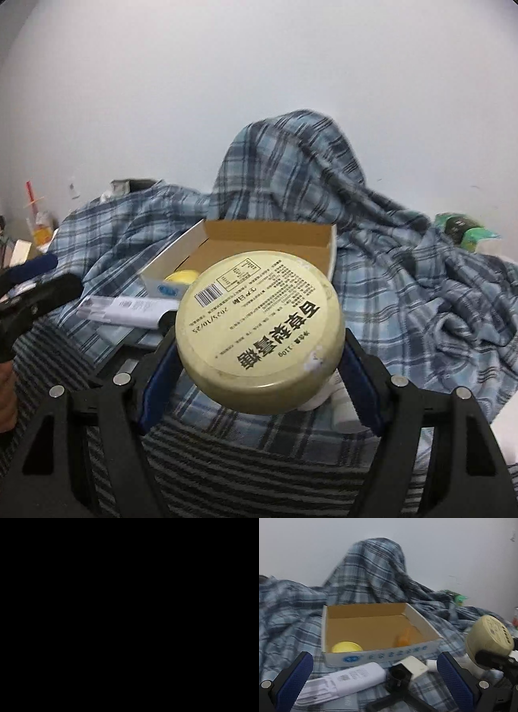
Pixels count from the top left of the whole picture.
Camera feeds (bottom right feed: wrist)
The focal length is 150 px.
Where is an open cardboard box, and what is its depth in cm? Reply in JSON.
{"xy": [427, 626], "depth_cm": 35.2}
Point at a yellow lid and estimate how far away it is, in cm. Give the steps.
Position in the image: (347, 646)
Endpoints: (332, 647), (360, 645)
Apparent span = √((360 − 332)² + (647 − 645)²) = 28 px
Real span ≈ 5.6 cm
Depth = focal length × real span / apparent span = 150 × 5.6 / 28 = 30.0 cm
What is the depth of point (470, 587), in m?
0.76
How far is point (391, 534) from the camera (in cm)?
53.0
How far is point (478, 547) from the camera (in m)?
0.66
